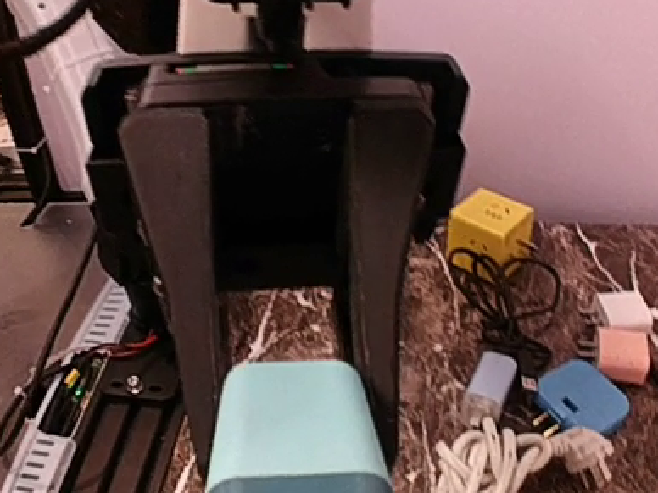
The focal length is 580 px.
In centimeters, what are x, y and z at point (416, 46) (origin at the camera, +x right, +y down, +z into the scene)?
(8.4, -19.8, 54.7)

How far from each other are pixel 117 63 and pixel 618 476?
390mm

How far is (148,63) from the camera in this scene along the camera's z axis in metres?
0.14

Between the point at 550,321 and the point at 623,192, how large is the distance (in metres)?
0.24

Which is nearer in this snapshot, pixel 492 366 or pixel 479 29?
pixel 492 366

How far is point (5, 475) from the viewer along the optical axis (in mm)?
380

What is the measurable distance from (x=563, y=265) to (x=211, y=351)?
50.0 centimetres

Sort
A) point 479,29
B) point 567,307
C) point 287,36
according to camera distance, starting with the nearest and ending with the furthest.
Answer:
1. point 287,36
2. point 567,307
3. point 479,29

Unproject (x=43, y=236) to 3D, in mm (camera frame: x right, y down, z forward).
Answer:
(-340, -13, 637)

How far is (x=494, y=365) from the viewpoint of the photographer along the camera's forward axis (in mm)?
393

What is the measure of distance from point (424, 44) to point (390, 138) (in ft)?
1.51

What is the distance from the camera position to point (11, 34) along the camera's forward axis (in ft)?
1.86

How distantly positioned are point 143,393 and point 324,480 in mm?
396

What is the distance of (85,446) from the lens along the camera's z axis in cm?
40.4

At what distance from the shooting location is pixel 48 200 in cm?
69.0

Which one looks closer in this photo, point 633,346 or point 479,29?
point 633,346

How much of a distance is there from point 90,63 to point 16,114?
0.31 metres

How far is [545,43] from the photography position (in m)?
0.53

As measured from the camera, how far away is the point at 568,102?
22.08 inches

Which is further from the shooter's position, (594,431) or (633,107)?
(633,107)

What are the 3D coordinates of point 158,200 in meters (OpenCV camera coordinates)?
(-0.035, -0.009, 0.116)

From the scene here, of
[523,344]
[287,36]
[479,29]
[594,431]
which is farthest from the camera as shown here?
[479,29]

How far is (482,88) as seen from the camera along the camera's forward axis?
1.851 feet
